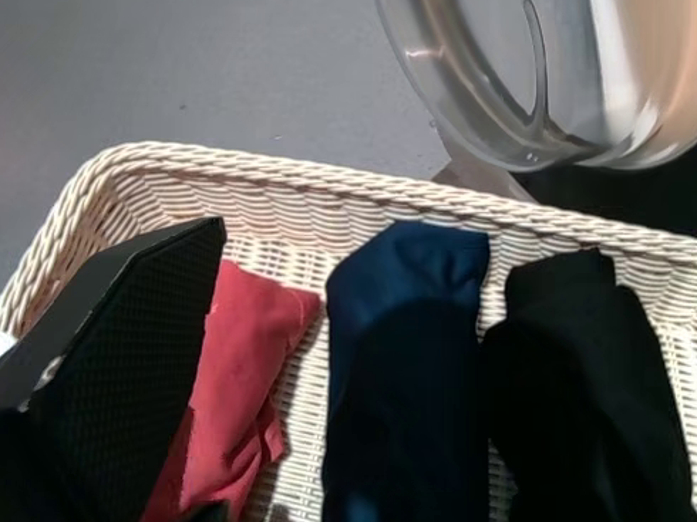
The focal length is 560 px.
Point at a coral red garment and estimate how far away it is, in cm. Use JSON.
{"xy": [229, 433], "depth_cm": 26.2}
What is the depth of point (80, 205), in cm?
32.2
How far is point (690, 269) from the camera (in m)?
0.331
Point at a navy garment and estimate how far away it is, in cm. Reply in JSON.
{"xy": [407, 440], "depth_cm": 27.0}
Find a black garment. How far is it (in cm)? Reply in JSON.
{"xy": [586, 433], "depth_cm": 27.4}
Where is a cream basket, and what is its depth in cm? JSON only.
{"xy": [296, 215], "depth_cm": 35.7}
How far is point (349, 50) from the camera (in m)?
1.036
